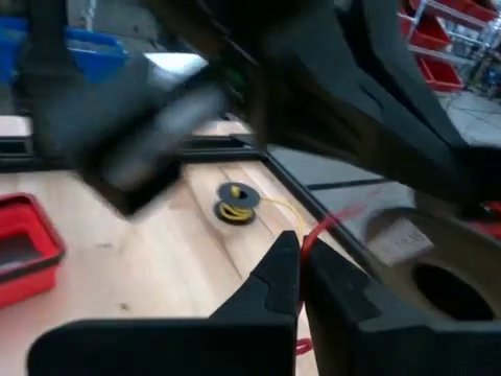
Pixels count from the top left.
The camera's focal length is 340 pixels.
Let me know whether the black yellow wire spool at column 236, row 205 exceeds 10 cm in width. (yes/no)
no

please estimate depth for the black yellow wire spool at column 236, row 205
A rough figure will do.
49 cm

